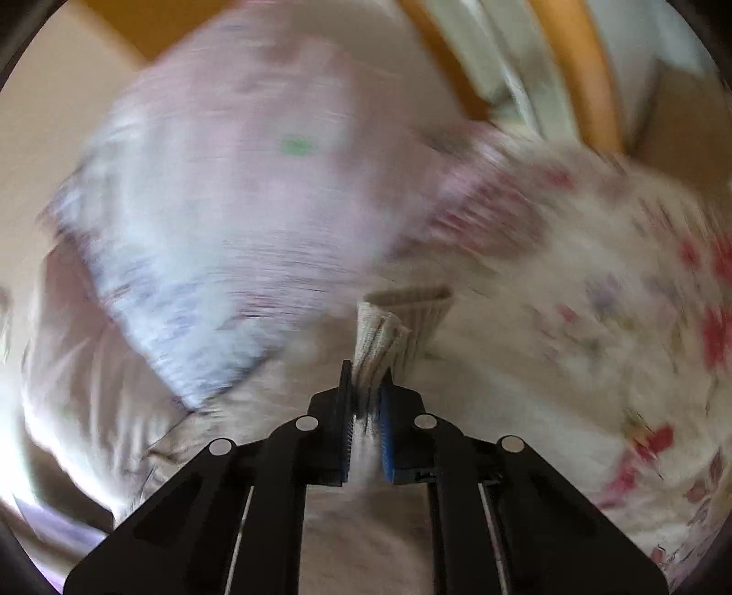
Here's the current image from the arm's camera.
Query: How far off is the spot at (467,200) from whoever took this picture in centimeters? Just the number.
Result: 24.3
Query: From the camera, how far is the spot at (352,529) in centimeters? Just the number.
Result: 13.1
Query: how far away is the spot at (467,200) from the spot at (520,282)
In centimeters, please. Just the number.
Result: 10.8
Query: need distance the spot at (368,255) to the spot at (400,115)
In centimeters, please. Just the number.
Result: 15.6
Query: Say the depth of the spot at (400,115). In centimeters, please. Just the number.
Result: 24.9
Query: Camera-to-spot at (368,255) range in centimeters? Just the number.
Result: 24.6
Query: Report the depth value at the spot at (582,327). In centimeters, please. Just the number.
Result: 12.7
